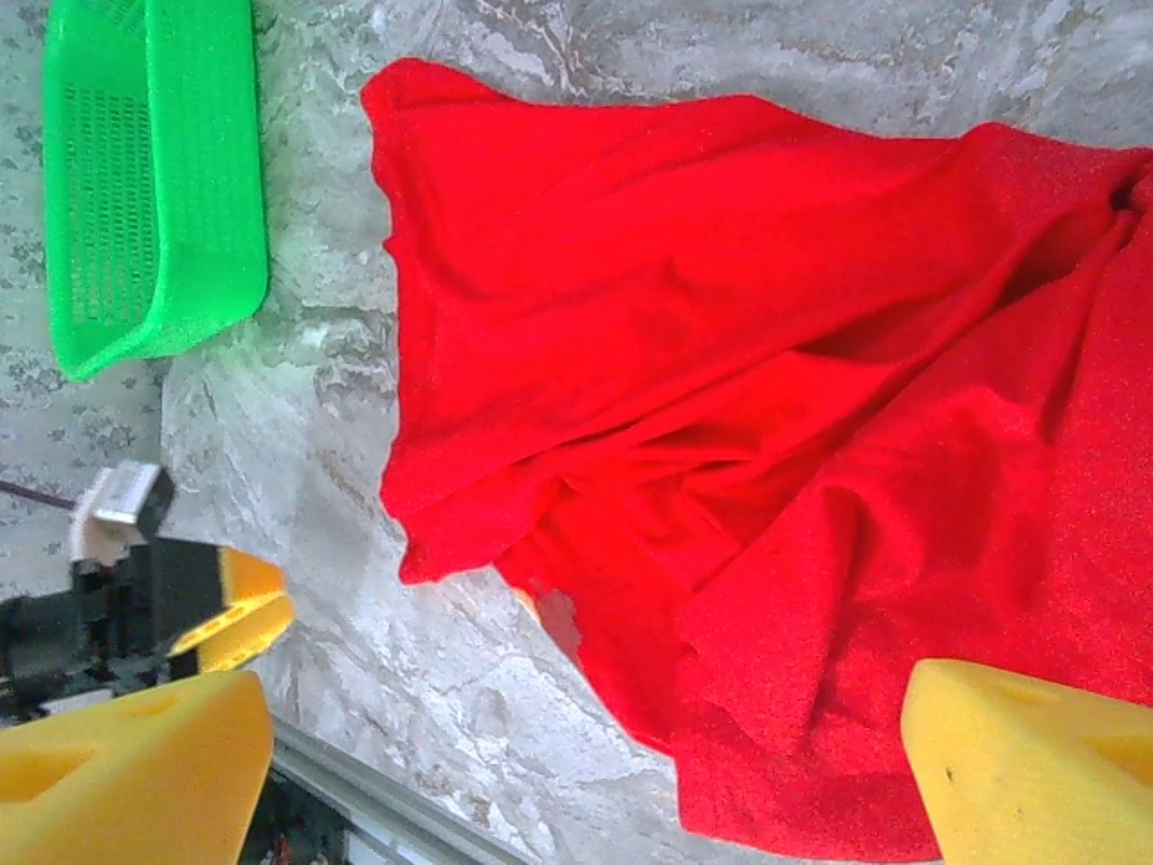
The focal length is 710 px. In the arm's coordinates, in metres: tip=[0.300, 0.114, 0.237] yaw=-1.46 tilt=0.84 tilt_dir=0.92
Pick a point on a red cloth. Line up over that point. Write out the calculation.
Red cloth: at (775, 388)
Spot straight below the gripper: (898, 582)
Offset right in the image ≈ -0.045 m
Offset up in the image ≈ 0.066 m
Image right, in the arm's axes = (cos(yaw), sin(yaw)) = (cos(-1.46), sin(-1.46)) = (0.111, -0.994)
Image up, in the arm's axes = (-sin(yaw), cos(yaw)) = (0.994, 0.111)
Move = offset right × image right + offset up × image up = -0.045 × (0.111, -0.994) + 0.066 × (0.994, 0.111) = (0.061, 0.052) m
Target = tip + move = (0.300, 0.114) + (0.061, 0.052) = (0.361, 0.166) m
Length of the move = √(0.061² + 0.052²) = 0.080 m
Lined up to begin with (within 0.02 m)? 0.080 ≥ 0.02, so no
